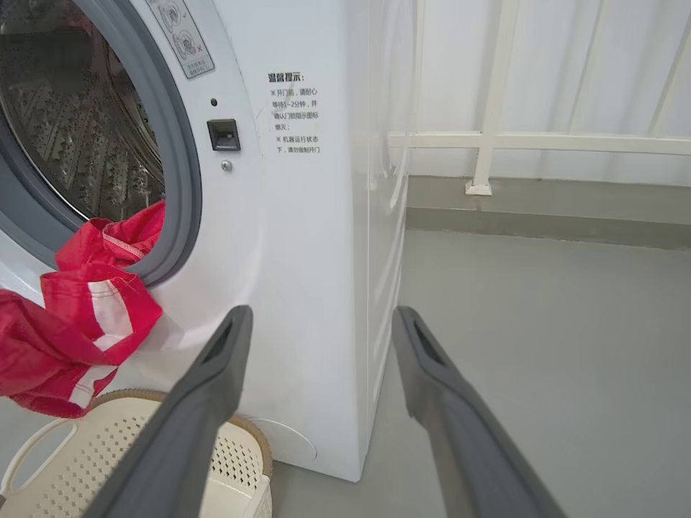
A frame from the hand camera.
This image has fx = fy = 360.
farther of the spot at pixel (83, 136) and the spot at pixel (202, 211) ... The spot at pixel (83, 136)
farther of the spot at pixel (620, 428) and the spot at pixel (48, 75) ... The spot at pixel (620, 428)
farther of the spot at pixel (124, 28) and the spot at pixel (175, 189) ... The spot at pixel (175, 189)
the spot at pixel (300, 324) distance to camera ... 31.4 centimetres
